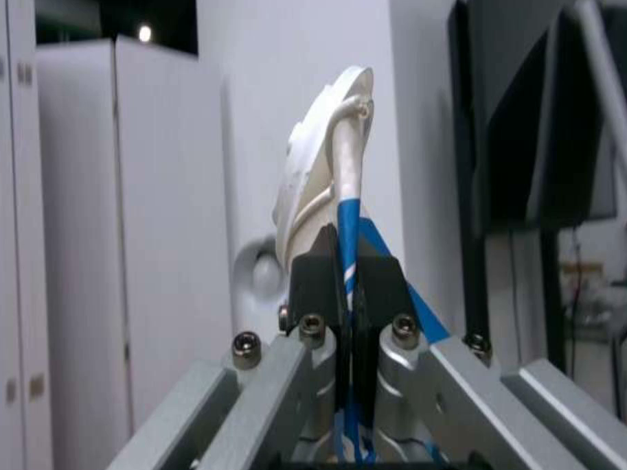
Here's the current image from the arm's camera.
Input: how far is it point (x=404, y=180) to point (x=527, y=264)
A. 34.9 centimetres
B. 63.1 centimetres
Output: B. 63.1 centimetres
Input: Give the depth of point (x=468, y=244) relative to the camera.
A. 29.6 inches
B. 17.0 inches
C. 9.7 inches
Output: A. 29.6 inches
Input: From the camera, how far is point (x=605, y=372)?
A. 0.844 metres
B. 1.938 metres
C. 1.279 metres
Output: C. 1.279 metres
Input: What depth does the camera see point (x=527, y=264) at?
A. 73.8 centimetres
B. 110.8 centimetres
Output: B. 110.8 centimetres
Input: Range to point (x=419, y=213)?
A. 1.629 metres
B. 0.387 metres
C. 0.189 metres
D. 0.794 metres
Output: D. 0.794 metres
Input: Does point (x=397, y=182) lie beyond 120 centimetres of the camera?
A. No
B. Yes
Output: A. No
